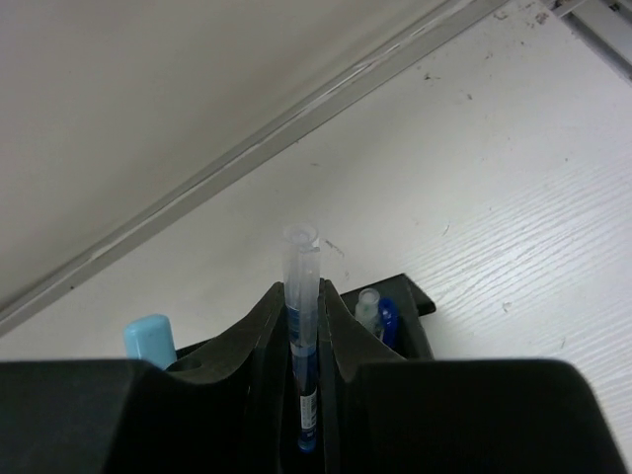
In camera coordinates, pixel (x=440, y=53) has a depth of 0.355 m.
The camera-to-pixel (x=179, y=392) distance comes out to 0.041 m.
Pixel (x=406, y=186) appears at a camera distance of 0.334 m.
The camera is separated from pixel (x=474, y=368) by 0.033 m.
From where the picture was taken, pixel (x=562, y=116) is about 0.300 m away.
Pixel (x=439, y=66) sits 0.351 m from the camera.
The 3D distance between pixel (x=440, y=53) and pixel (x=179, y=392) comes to 0.387 m.
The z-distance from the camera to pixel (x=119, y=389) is 0.032 m.
